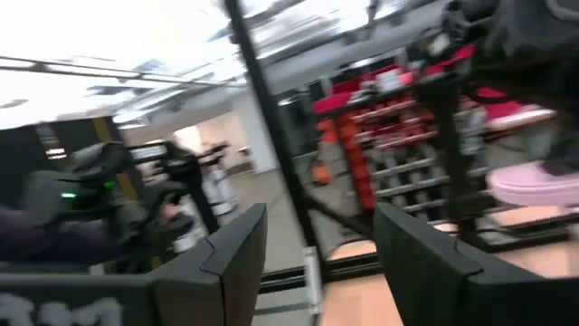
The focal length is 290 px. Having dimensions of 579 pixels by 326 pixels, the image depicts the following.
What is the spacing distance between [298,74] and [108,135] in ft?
12.074

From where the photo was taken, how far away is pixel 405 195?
2.202 meters

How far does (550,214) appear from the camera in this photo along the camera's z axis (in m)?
0.691

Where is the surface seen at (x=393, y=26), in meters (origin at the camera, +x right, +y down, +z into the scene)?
(1.624, -2.170, 4.551)

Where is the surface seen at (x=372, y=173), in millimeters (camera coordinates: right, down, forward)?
(635, 64, 2270)

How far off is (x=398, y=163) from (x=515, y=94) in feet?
6.443

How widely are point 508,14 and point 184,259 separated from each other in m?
0.326

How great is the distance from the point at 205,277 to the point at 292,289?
76.1 cm

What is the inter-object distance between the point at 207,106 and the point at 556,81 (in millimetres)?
5299

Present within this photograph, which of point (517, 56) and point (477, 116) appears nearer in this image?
point (517, 56)

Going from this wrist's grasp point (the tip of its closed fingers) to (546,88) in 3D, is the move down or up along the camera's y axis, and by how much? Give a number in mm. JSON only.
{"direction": "up", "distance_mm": 99}

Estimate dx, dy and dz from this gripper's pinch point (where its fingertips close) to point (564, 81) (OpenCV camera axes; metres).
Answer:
(0.268, -0.103, 0.185)

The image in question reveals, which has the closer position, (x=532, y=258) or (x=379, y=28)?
(x=532, y=258)

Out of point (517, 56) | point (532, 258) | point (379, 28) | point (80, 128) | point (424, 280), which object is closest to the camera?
point (424, 280)

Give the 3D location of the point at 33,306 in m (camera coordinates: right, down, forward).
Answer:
(-0.031, 0.017, 0.035)

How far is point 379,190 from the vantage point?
2.274m

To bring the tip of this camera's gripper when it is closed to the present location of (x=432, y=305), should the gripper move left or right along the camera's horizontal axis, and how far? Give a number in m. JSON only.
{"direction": "right", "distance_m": 0.023}

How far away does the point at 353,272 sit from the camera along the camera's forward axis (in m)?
0.722

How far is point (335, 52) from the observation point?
488.1cm

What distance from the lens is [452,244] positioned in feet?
0.231

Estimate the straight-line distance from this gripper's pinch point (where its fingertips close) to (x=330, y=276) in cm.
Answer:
68.7

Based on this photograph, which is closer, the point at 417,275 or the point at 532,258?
the point at 417,275

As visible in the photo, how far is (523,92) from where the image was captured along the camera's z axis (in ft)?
1.040

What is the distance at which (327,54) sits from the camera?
16.154ft

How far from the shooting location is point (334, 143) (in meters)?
2.666

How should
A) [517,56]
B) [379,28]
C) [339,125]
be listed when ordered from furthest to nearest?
[379,28] → [339,125] → [517,56]

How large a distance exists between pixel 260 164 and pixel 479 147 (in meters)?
3.900
